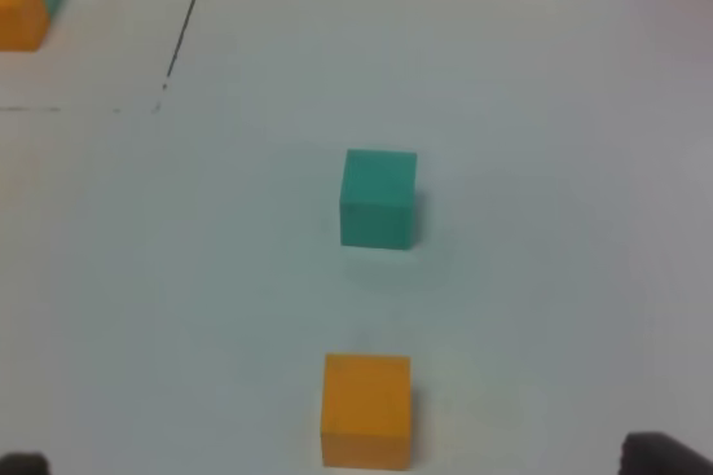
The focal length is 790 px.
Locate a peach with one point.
Not in this picture.

